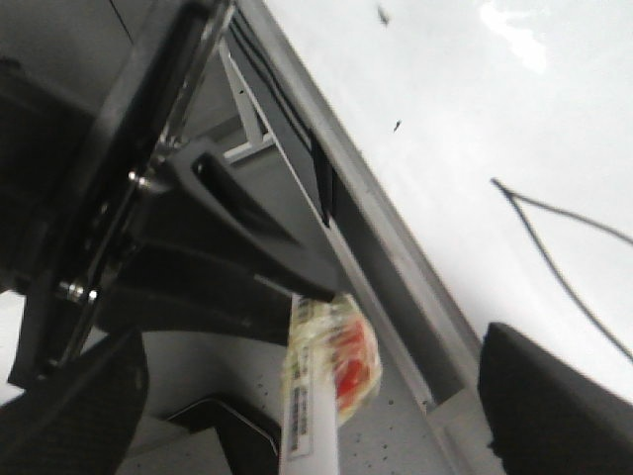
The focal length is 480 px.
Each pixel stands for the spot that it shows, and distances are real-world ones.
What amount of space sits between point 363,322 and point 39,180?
0.104 m

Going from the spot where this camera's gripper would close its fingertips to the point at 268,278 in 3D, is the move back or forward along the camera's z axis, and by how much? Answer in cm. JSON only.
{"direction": "forward", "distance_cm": 4.5}

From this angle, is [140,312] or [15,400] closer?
[15,400]

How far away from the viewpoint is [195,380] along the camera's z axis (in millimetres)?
1128

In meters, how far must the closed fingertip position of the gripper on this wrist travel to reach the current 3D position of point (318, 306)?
0.048

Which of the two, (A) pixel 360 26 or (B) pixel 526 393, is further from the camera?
(A) pixel 360 26

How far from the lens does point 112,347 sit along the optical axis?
0.098 metres

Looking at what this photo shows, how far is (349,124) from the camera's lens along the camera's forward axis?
12.10 inches

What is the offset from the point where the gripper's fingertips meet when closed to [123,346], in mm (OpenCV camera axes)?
(-41, -8, -18)

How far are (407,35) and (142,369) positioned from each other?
0.235m

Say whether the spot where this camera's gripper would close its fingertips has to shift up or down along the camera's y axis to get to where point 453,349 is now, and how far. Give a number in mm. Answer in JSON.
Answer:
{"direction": "down", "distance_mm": 32}

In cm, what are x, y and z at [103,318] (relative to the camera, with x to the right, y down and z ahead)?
(-7.1, 3.0, 16.0)

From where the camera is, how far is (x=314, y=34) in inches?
12.89

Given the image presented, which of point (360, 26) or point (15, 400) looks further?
point (360, 26)

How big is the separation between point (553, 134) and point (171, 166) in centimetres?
16.6

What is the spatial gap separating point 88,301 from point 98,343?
61mm

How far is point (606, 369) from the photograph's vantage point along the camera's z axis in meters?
0.206

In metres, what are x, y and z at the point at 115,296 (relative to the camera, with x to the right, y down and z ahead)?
(-0.066, 0.022, 0.156)

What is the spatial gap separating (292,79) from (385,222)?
12.8cm

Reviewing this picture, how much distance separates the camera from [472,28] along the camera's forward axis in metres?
0.243

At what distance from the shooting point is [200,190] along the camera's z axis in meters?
0.152

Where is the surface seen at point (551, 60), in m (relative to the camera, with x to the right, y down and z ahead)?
(0.103, -0.074, 0.217)

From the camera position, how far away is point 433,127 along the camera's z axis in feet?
0.860

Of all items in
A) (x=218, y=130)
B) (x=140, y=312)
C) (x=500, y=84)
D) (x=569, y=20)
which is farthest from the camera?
(x=218, y=130)

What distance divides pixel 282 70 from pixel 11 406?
304mm

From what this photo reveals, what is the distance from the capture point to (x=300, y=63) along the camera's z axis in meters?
0.338

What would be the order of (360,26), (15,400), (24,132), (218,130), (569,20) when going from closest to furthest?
(15,400) → (24,132) → (569,20) → (360,26) → (218,130)
